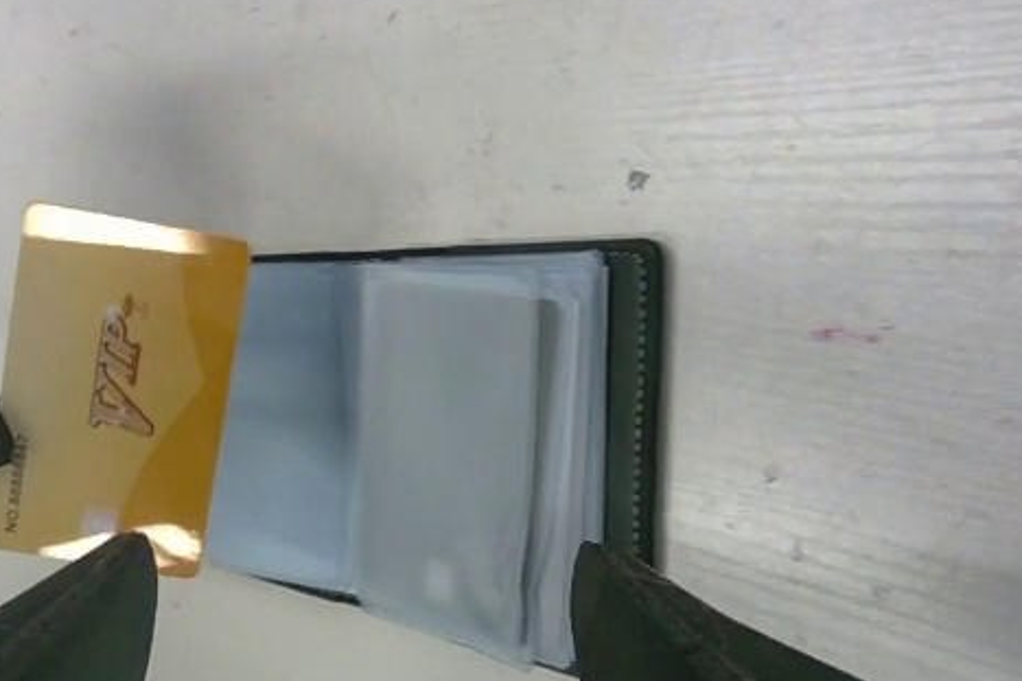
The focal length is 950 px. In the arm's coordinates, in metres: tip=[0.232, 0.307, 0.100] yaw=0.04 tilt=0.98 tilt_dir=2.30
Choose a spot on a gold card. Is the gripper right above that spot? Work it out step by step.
Gold card: at (125, 287)
Going straight down, the gripper lands at: (634, 473)
Gap right in the picture ≈ -0.099 m
Gap up in the picture ≈ 0.040 m
Picture right, in the arm's axes = (cos(yaw), sin(yaw)) = (cos(0.04), sin(0.04)) = (0.999, 0.040)
Picture up, in the arm's axes = (-sin(yaw), cos(yaw)) = (-0.040, 0.999)
Move = gap right · picture right + gap up · picture up = -0.099 · (0.999, 0.040) + 0.040 · (-0.040, 0.999) = (-0.101, 0.036) m
Target = tip + move = (0.232, 0.307) + (-0.101, 0.036) = (0.131, 0.343) m
Distance to move = √((-0.101)² + 0.036²) = 0.107 m
Lined up (within 0.02 m)? 0.107 ≥ 0.02, so no
